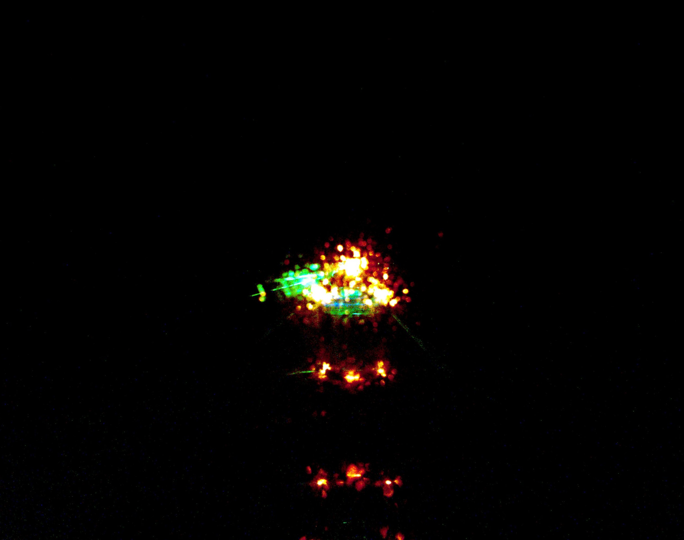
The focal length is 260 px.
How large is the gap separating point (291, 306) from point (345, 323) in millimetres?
4860

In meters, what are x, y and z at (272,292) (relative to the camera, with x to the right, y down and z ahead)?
(-5.74, 1.84, 19.83)

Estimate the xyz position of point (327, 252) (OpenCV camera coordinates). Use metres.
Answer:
(-0.50, -0.40, 6.55)

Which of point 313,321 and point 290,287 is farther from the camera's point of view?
point 290,287

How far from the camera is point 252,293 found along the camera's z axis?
606 inches

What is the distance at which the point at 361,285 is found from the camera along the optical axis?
6.52 metres

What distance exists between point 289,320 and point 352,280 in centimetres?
272

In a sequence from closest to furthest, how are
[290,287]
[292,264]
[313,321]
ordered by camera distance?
[313,321]
[290,287]
[292,264]

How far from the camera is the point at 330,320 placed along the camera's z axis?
6665 millimetres

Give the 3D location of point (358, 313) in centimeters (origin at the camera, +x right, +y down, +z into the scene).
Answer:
(30, 112, 648)

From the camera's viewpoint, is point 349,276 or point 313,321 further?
point 313,321

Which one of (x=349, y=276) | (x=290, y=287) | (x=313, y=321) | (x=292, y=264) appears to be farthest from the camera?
(x=292, y=264)

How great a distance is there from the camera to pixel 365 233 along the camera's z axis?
635 cm

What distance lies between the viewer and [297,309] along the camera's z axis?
33.0 feet

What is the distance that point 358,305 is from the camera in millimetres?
6442

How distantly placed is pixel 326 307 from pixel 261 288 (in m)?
14.3

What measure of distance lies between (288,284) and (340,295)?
18.8 meters

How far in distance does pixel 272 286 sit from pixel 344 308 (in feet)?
49.6

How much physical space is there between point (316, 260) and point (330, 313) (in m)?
1.38

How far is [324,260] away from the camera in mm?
6702

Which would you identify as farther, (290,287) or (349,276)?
(290,287)

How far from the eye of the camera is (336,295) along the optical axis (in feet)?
21.5

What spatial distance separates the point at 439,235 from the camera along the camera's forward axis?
25.8 metres
